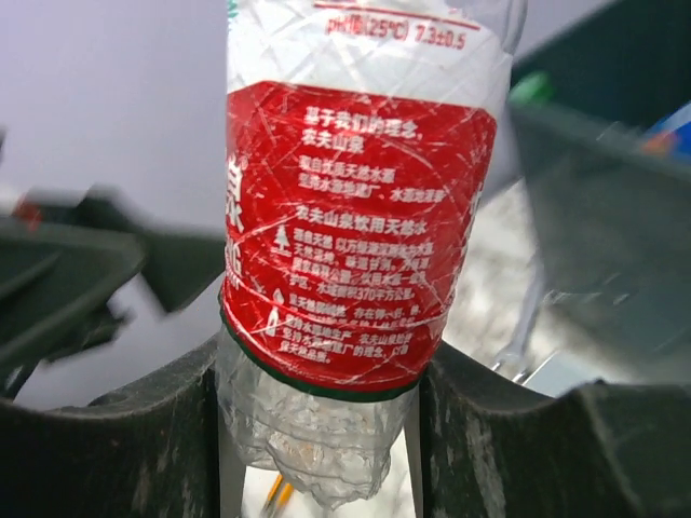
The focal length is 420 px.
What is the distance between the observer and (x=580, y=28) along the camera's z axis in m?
0.405

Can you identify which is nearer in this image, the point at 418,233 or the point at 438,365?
the point at 418,233

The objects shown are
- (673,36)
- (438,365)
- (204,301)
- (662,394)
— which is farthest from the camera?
(204,301)

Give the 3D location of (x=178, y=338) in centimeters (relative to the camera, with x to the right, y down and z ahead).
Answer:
(-28.2, 12.6, 69.8)

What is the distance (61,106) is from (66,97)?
0.46 inches

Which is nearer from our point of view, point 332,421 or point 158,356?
point 332,421

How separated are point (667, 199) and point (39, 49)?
1.907ft

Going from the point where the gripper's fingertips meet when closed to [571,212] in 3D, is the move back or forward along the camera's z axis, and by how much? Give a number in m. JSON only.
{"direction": "forward", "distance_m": 0.204}

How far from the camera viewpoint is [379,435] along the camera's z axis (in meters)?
0.085

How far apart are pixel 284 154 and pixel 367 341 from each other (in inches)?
1.31

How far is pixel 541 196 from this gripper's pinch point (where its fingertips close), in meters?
0.296

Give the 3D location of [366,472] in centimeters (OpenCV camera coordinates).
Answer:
(0.4, 4.5, 8.9)

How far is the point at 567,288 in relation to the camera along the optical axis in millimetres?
449

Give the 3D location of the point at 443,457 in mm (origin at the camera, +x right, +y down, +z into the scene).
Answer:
(15, 32, 69)

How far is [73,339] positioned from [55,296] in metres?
0.060

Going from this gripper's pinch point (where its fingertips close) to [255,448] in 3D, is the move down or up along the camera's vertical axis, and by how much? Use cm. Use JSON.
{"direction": "down", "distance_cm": 2.2}

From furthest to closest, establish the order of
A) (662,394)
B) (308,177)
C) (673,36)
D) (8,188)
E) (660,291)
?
(8,188)
(673,36)
(660,291)
(308,177)
(662,394)

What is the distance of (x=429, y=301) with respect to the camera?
0.074m

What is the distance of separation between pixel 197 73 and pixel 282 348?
534mm

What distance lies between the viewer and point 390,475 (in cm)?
52.9

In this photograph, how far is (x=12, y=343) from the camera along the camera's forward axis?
0.166 metres

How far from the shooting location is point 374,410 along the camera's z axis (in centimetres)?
8.1

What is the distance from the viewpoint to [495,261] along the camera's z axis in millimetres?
693

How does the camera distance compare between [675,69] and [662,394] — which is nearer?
[662,394]

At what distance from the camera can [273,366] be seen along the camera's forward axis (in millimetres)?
75

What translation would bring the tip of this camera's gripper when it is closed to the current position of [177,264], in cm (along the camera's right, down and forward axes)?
(-10.4, -1.8, 12.2)

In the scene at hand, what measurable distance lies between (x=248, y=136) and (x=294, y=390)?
4.4cm
